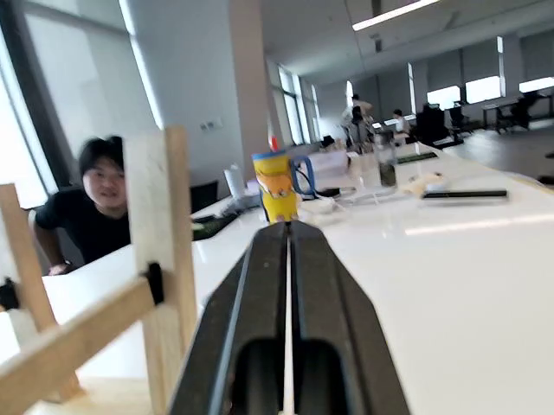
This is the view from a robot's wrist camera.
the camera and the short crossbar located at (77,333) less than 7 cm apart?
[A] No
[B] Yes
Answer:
[A] No
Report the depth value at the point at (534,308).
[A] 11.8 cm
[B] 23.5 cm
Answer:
[B] 23.5 cm
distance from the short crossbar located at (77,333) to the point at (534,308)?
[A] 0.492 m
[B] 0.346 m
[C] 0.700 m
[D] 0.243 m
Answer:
[B] 0.346 m
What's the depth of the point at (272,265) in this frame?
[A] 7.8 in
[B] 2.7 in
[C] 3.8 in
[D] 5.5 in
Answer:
[B] 2.7 in
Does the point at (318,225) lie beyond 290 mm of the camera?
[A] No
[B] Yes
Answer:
[B] Yes
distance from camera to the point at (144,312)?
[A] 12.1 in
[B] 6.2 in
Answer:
[B] 6.2 in
